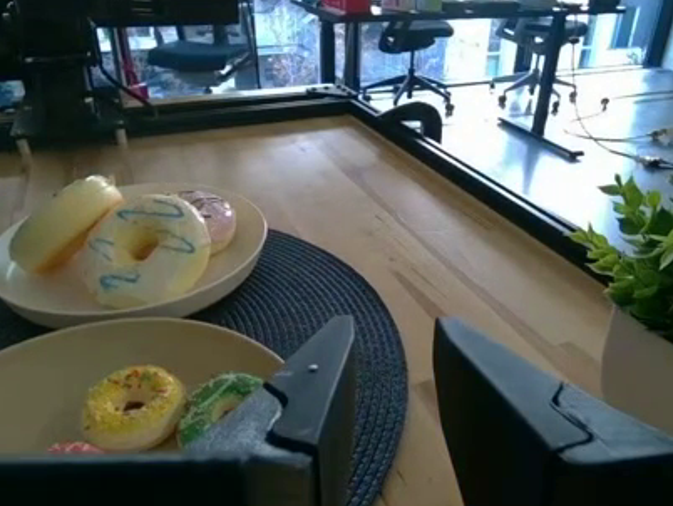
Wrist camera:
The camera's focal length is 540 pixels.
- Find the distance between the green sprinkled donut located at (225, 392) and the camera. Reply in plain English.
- About 25.9 centimetres from the camera.
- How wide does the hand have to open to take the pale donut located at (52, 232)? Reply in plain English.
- Just about 3.4 centimetres.
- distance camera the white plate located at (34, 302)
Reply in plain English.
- 35.0 centimetres, roughly.
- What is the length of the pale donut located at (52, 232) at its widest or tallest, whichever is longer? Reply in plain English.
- Estimated 8.0 centimetres.
